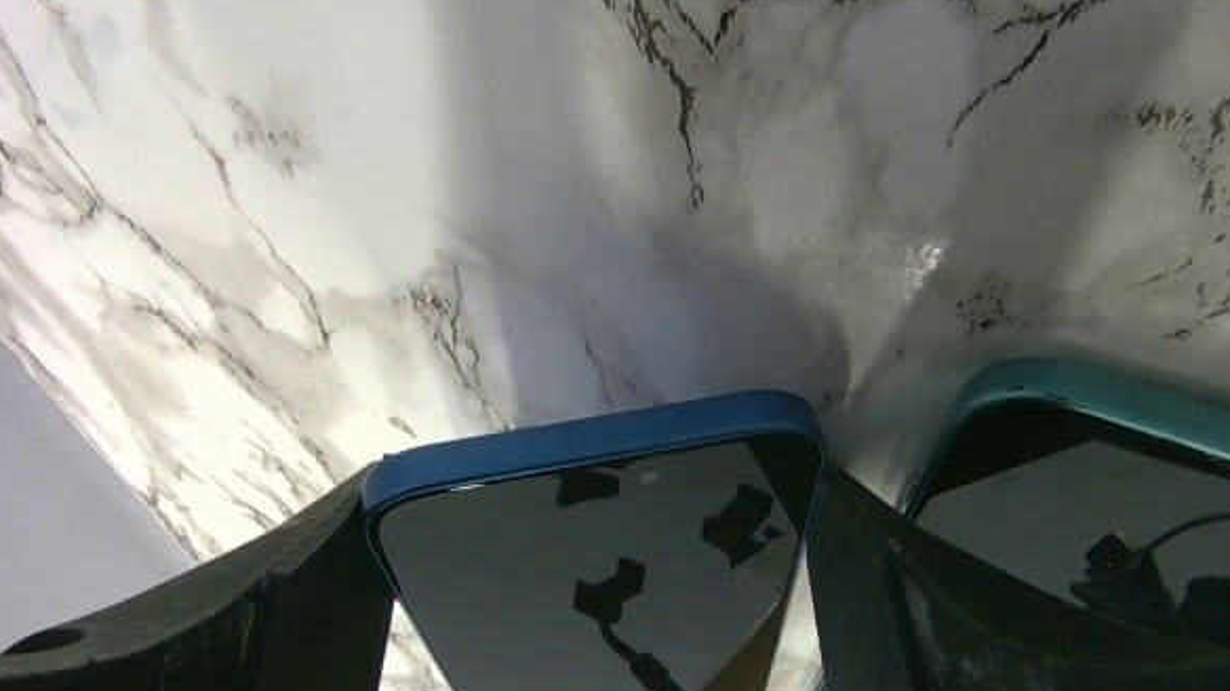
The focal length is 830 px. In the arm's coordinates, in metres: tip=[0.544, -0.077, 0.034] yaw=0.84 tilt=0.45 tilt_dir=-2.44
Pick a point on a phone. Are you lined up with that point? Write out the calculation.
Phone: pixel (582, 567)
Where the gripper would land: (607, 480)
Offset right in the image: about 0.005 m, after correcting for the viewing angle (in raw pixels, the point is left of the landing spot)
Offset up in the image: about 0.005 m, after correcting for the viewing angle (in raw pixels, the point is below the landing spot)
Image right, in the arm's axes = (cos(yaw), sin(yaw)) = (cos(0.84), sin(0.84)) = (0.667, 0.745)
Image up, in the arm's axes = (-sin(yaw), cos(yaw)) = (-0.745, 0.667)
Move = offset right * image right + offset up * image up = 0.005 * (0.667, 0.745) + 0.005 * (-0.745, 0.667) = (0.000, 0.007) m
Target = tip + move = (0.544, -0.077) + (0.000, 0.007) = (0.544, -0.070) m
Distance to move = sqrt(0.000^2 + 0.007^2) = 0.007 m
Lined up (within 0.02 m)? 0.007 < 0.02, so yes
